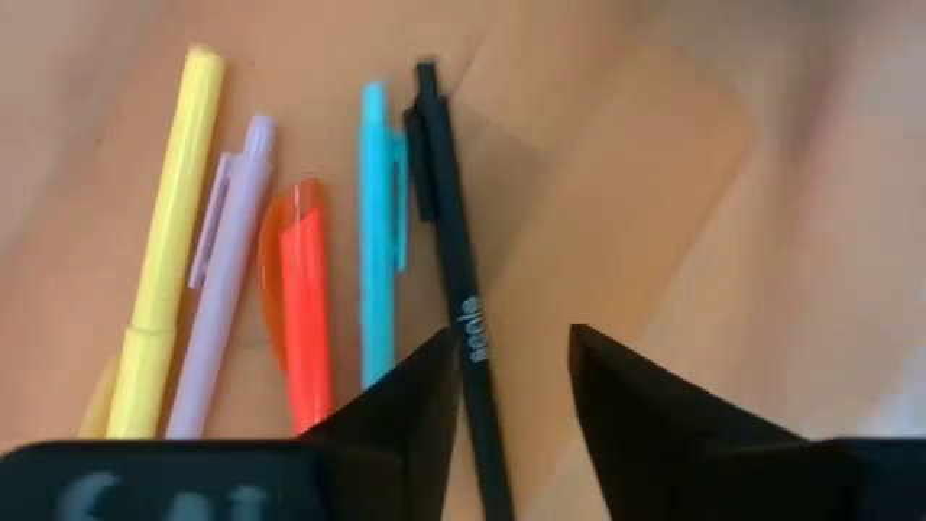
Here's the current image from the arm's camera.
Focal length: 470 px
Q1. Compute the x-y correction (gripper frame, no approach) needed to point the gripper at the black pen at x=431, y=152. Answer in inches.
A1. 0.8 to the left; 1.6 up

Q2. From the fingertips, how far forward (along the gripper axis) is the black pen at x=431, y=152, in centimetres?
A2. 3.4

